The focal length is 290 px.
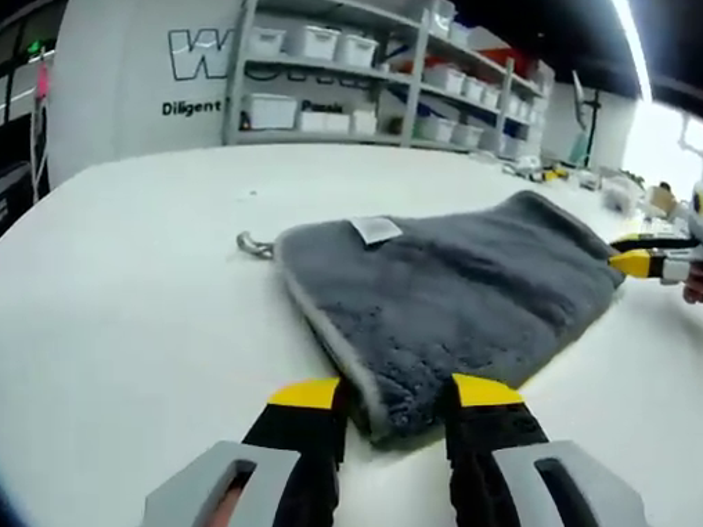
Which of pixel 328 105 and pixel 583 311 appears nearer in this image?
pixel 583 311

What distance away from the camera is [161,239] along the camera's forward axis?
0.807 feet

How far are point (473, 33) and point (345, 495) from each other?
472.2cm

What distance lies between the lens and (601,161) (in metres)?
3.715

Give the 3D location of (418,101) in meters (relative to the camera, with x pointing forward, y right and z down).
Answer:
(3.106, 0.765, -1.961)

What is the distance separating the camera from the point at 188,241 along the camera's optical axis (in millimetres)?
249

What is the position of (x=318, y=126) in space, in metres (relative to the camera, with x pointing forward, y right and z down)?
(2.320, -0.306, -1.162)

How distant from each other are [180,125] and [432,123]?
8.244 feet

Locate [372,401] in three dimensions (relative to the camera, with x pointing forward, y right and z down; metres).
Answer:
(0.104, 0.007, 0.053)

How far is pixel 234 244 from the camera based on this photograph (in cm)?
25.3

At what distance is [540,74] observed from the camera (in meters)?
3.236

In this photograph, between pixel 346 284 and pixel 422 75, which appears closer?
pixel 346 284

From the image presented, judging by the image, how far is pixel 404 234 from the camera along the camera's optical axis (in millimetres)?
214

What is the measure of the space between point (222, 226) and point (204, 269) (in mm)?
87

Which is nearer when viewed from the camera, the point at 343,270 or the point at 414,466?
the point at 414,466

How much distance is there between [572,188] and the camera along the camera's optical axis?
3.188ft

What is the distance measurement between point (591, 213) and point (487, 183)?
314 millimetres

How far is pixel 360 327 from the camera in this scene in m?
0.139

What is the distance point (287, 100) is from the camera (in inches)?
80.72

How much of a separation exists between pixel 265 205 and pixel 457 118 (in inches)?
158.61

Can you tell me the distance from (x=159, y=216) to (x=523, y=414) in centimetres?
37.6

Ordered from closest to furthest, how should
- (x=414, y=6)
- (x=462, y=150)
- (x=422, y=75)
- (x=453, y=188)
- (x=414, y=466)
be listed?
1. (x=414, y=466)
2. (x=453, y=188)
3. (x=414, y=6)
4. (x=422, y=75)
5. (x=462, y=150)

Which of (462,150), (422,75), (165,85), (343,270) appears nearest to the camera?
(343,270)
